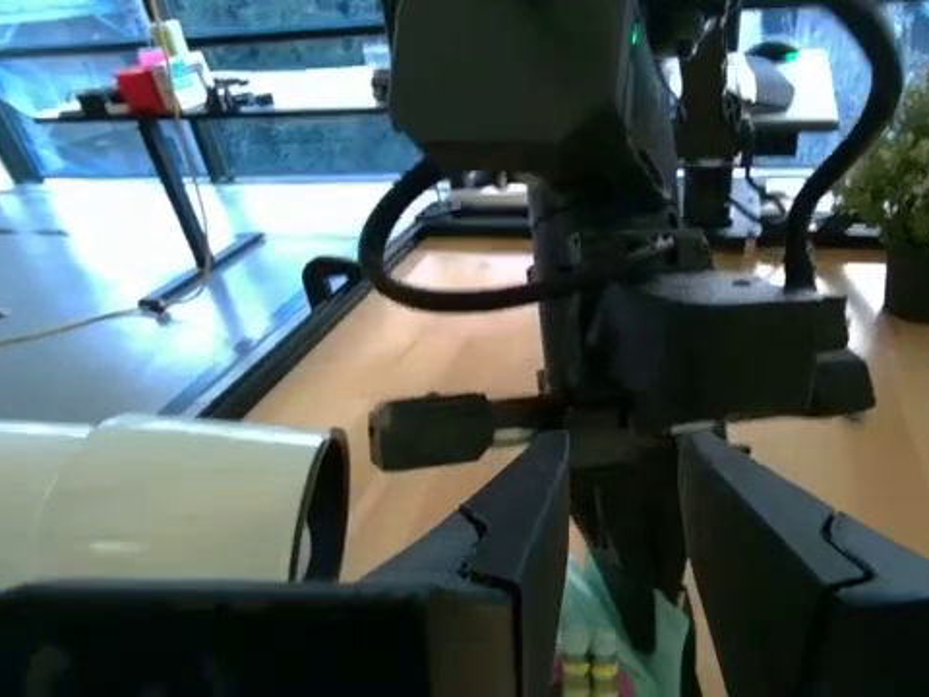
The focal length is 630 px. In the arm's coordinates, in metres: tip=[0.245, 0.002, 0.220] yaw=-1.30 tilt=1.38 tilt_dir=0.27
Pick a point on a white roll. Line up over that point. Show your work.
White roll: pixel (146, 492)
Going straight down, the gripper lands: below the image
Error right in the image ≈ -0.173 m
Error up in the image ≈ 0.094 m
Image right, in the arm's axes = (cos(yaw), sin(yaw)) = (cos(-1.30), sin(-1.30)) = (0.267, -0.964)
Image up, in the arm's axes = (-sin(yaw), cos(yaw)) = (0.964, 0.267)
Move = error right * image right + error up * image up = -0.173 * (0.267, -0.964) + 0.094 * (0.964, 0.267) = (0.044, 0.192) m
Target = tip + move = (0.245, 0.002) + (0.044, 0.192) = (0.289, 0.194) m
Length of the move = sqrt(0.044^2 + 0.192^2) = 0.197 m
Lined up before moving (within 0.02 m)? 0.197 >= 0.02, so no
